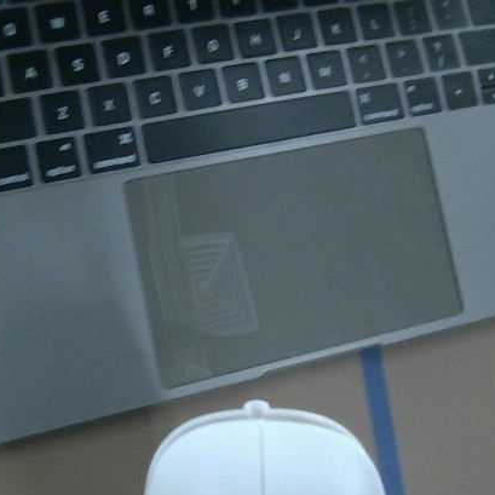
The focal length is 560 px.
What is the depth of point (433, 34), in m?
0.258
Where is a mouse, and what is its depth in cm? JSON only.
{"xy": [263, 493], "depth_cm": 12.8}
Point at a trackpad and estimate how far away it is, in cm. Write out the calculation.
Position in the image: (276, 257)
Opposite edges: (144, 285), (441, 221)
Size in the image = √((441 - 144)² + (285 - 221)²) = 304 px
True size ≈ 13.5 cm
Distance = focal length · true size / size in the image = 560 · 13.5 / 304 = 24.9 cm
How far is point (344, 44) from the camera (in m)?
0.250
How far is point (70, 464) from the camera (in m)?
0.225
